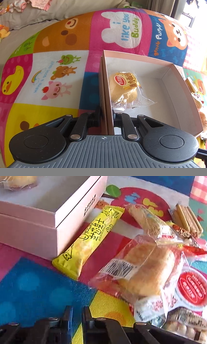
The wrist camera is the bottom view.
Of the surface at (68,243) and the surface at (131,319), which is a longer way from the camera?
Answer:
the surface at (68,243)
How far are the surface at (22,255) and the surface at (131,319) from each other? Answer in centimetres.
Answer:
15 centimetres
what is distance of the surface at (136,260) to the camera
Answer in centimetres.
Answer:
18 centimetres
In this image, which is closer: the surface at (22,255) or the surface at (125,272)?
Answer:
the surface at (125,272)
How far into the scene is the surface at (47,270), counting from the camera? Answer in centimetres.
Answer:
20 centimetres
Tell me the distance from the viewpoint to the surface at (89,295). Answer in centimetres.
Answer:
19 centimetres
